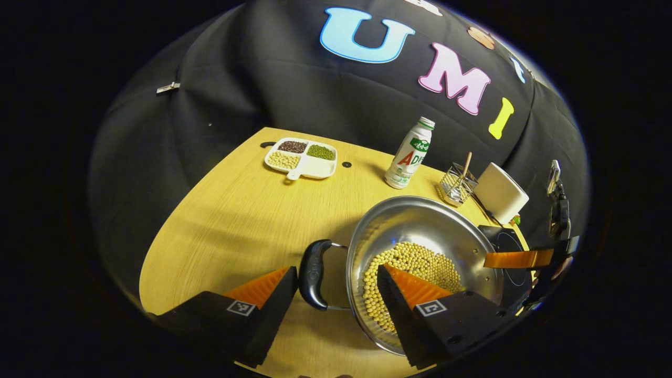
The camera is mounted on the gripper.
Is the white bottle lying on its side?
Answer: No, the white bottle is standing upright.
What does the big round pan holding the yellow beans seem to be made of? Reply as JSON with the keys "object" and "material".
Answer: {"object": "pan", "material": "metal"}
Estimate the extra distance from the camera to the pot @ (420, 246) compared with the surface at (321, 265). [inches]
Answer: Around 4.9 in deeper.
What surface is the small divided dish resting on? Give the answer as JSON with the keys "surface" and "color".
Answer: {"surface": "wood-look tabletop", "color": "light yellowish brown"}
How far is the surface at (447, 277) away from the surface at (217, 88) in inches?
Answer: My estimate is 32.9 in.
